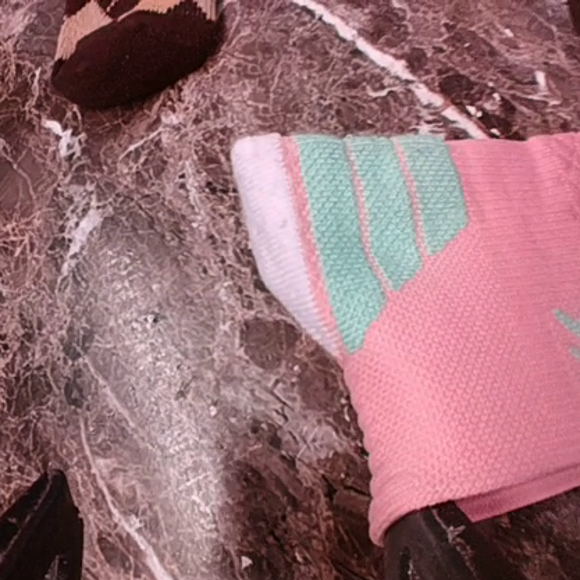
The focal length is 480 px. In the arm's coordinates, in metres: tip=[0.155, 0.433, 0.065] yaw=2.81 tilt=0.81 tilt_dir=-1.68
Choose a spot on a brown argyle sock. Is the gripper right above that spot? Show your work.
Brown argyle sock: pixel (124, 49)
Going straight down, the gripper lands at: (282, 471)
Gap right in the picture ≈ -0.050 m
Gap up in the picture ≈ 0.145 m
Picture right, in the arm's axes = (cos(yaw), sin(yaw)) = (cos(2.81), sin(2.81)) = (-0.946, 0.326)
Picture up, in the arm's axes = (-sin(yaw), cos(yaw)) = (-0.326, -0.946)
Move = gap right * picture right + gap up * picture up = -0.050 * (-0.946, 0.326) + 0.145 * (-0.326, -0.946) = (0.000, -0.153) m
New position = tip + move = (0.155, 0.433) + (0.000, -0.153) = (0.155, 0.280) m
Length of the move = sqrt(0.000^2 + (-0.153)^2) = 0.153 m
Lined up (within 0.02 m)? 0.153 >= 0.02, so no
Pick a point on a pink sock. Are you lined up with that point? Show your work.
Pink sock: pixel (442, 291)
Going straight down, the gripper lands at: (282, 471)
Gap right in the picture ≈ 0.042 m
Gap up in the picture ≈ 0.042 m
Picture right, in the arm's axes = (cos(yaw), sin(yaw)) = (cos(2.81), sin(2.81)) = (-0.946, 0.326)
Picture up, in the arm's axes = (-sin(yaw), cos(yaw)) = (-0.326, -0.946)
Move = gap right * picture right + gap up * picture up = 0.042 * (-0.946, 0.326) + 0.042 * (-0.326, -0.946) = (-0.053, -0.026) m
New position = tip + move = (0.155, 0.433) + (-0.053, -0.026) = (0.102, 0.407) m
Length of the move = sqrt((-0.053)^2 + (-0.026)^2) = 0.059 m
Lined up (within 0.02 m)? 0.059 >= 0.02, so no
